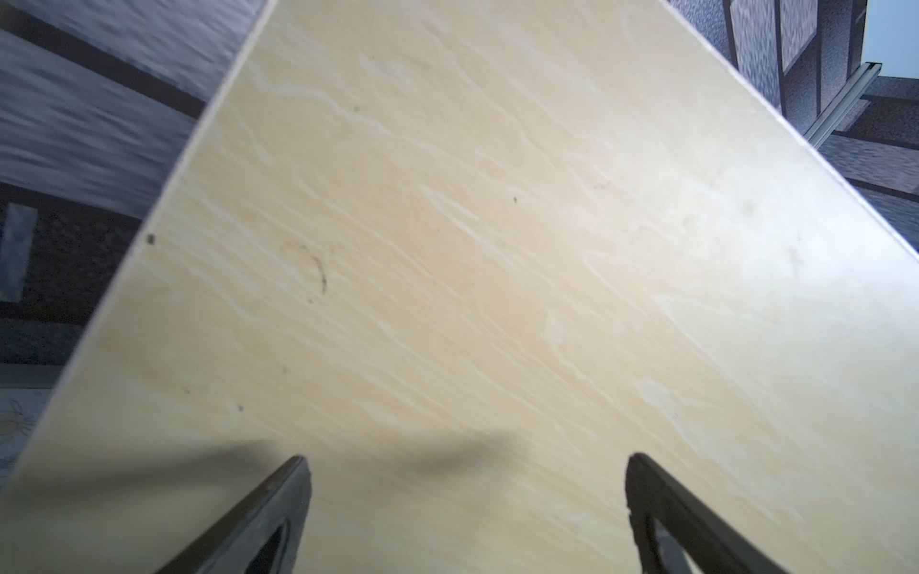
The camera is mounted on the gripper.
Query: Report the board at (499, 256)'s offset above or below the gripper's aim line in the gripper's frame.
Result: Move 3.9 cm up.
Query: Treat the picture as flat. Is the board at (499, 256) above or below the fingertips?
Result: In the picture, the board at (499, 256) is above the fingertips.
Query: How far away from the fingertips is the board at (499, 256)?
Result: 7.2 cm from the fingertips.
